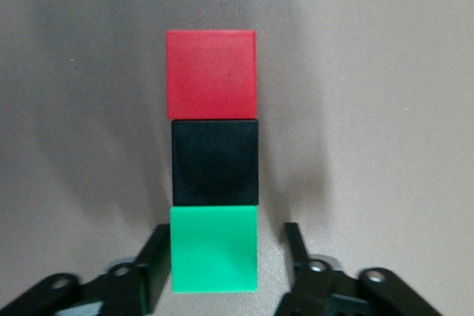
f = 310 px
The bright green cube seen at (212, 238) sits 4.6 centimeters from the gripper's fingertips.
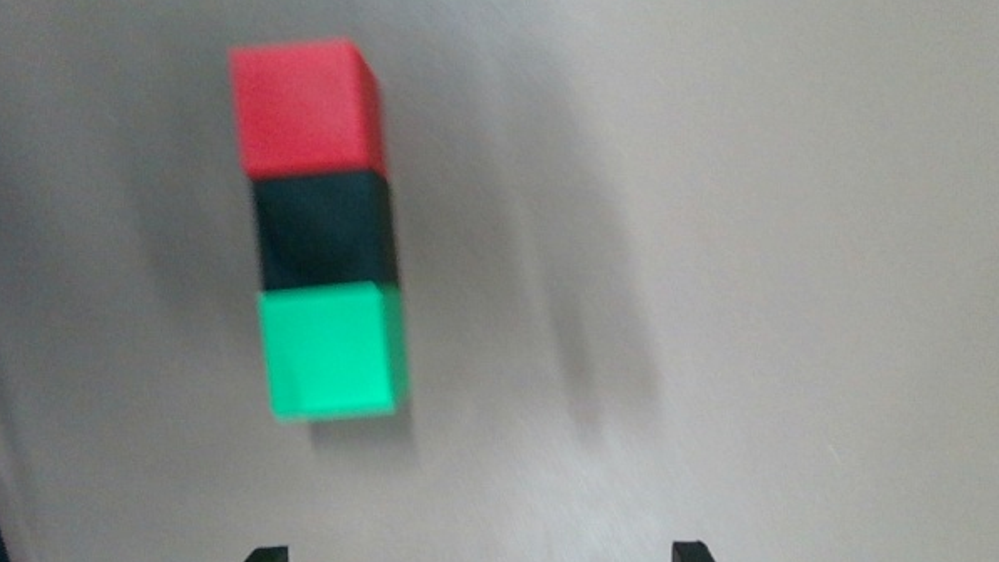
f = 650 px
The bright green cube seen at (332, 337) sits 7.2 centimeters from the gripper's fingertips.
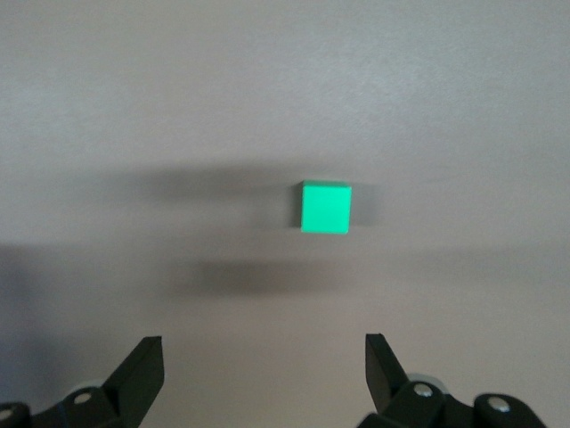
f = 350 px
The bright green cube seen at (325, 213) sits 12.7 centimeters from the gripper's fingertips.
